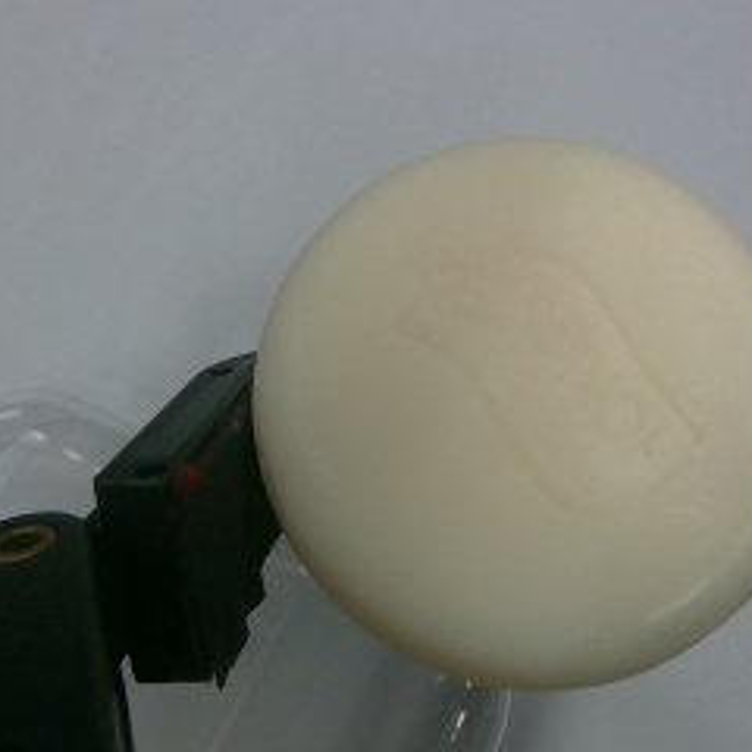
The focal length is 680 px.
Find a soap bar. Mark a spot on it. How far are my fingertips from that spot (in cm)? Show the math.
Where the fingertips would meet: at (509, 421), depth ≈ 11.4 cm
Soap bar: at (537, 412), depth ≈ 6.9 cm
Ahead = object depth − fingertip depth = 6.9 − 11.4 = -4.5 cm
Right of the fingertips ≈ -0.1 cm
Down from the fingertips ≈ -0.4 cm
Straight-line distance = √(ahead² + right² + down²) = √((-4.5)² + (-0.1)² + (-0.4)²) = 4.5 cm
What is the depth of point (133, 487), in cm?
6.5
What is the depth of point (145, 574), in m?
0.067
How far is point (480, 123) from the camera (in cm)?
19.9
